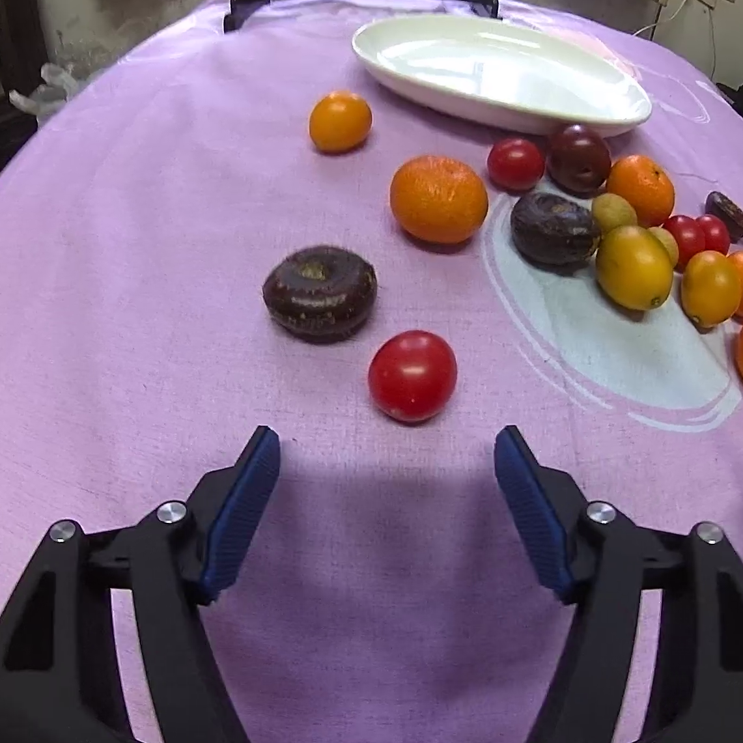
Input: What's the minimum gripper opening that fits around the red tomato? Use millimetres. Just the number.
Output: 27
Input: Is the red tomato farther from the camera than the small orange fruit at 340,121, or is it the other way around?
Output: small orange fruit
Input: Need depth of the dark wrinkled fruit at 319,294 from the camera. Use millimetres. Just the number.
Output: 139
